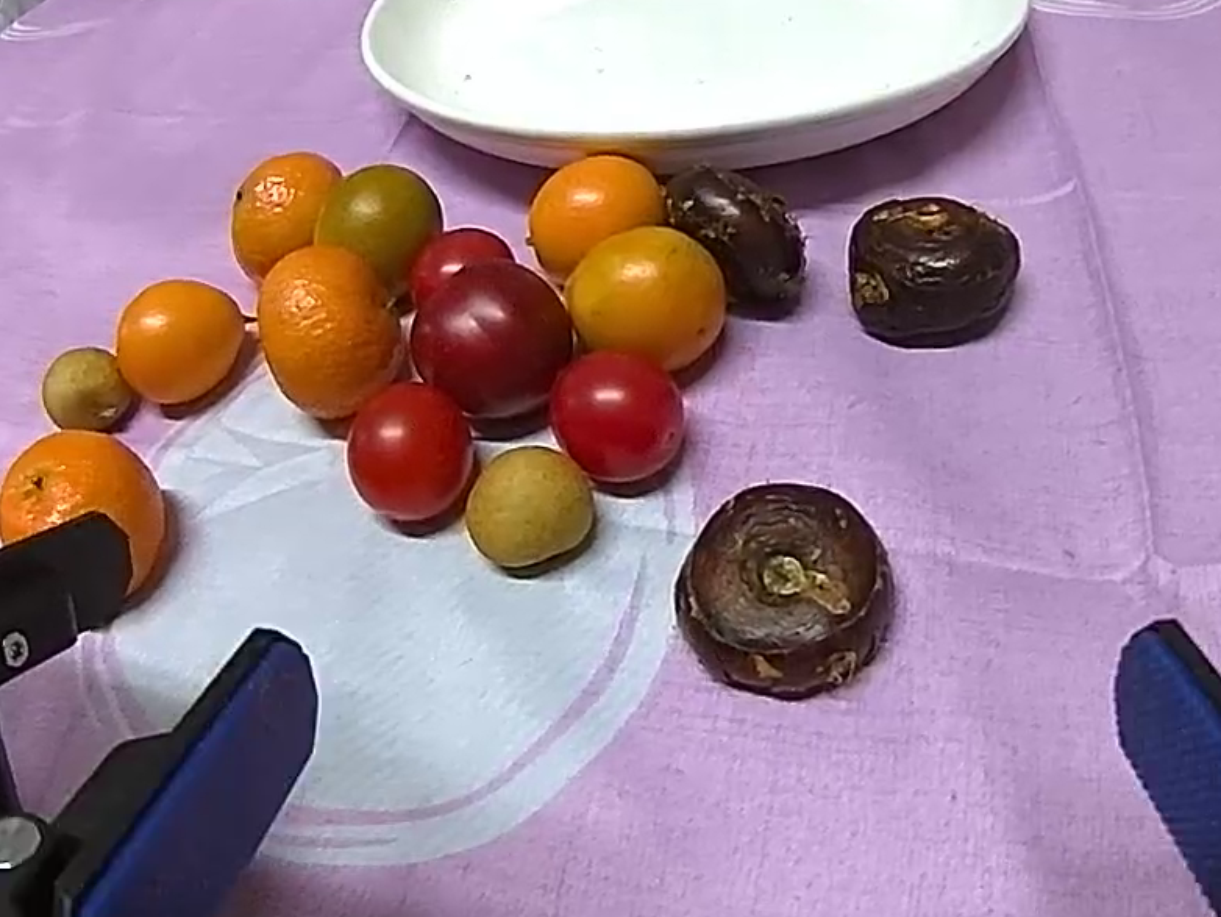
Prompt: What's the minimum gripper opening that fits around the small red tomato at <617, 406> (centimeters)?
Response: approx. 3 centimetres

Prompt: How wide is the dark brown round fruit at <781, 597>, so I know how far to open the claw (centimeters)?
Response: approx. 4 centimetres

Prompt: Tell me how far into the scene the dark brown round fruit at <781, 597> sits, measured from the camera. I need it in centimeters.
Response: approx. 18 centimetres

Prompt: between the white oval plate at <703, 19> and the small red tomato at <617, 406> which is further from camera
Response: the white oval plate

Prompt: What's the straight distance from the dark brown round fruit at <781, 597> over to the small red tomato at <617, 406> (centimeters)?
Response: approx. 6 centimetres

